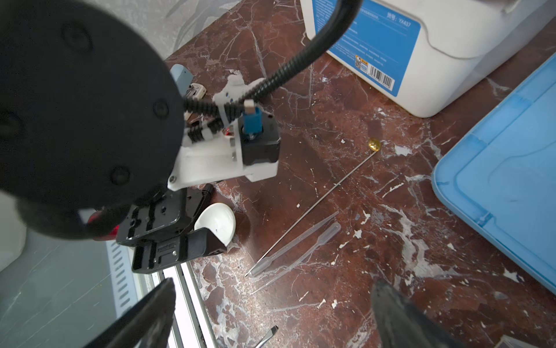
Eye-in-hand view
In which lateral direction, left or right, does the white bin located at (x=421, y=48) sit relative to the gripper?
Answer:
Right, no doubt.
In this picture, how far from the camera is the white bin located at (x=421, y=48)?
Answer:
205mm, roughly.
